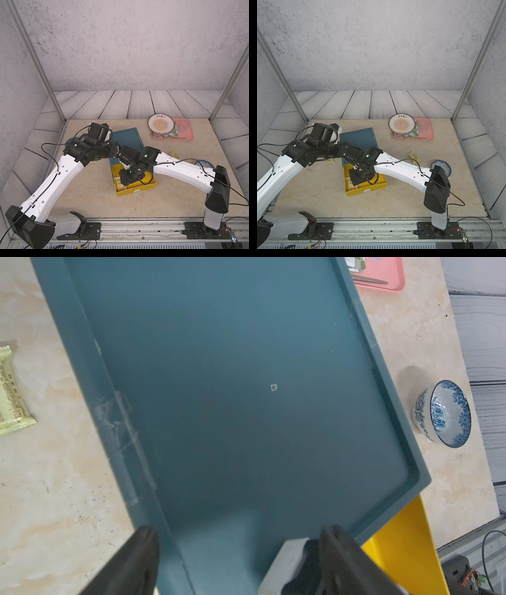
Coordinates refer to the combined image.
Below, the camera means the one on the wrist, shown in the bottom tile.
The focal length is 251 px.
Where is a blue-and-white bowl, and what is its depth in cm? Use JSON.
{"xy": [446, 413], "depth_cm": 49.8}
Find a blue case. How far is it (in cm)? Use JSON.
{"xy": [232, 347], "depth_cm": 14.2}
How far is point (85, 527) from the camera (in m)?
0.29
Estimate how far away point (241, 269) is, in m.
0.15
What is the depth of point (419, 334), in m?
0.55
